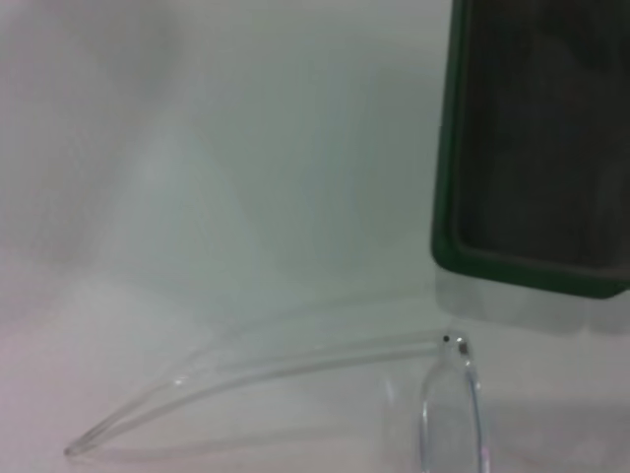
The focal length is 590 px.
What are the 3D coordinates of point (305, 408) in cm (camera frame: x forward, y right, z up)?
(25.3, -0.7, -7.2)

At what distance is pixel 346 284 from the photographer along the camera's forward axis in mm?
276

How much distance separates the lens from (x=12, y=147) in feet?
0.889

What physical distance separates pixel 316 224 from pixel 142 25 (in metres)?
0.136

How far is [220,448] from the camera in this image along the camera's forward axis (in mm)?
243

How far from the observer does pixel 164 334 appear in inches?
10.00

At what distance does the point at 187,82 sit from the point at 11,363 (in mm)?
151

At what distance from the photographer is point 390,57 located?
0.325 m

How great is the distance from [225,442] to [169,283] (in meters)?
0.072

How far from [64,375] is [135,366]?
27mm

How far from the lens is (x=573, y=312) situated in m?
0.291

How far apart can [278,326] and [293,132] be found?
9.9cm

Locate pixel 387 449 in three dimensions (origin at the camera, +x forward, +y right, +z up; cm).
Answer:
(25.4, 2.8, -9.0)

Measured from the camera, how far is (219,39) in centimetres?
31.0

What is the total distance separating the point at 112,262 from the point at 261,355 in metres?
0.076

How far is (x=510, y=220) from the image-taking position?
29.6 centimetres

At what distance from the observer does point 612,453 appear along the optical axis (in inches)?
10.64

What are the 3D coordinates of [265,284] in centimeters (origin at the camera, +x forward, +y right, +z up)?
(26.9, -2.6, -2.1)
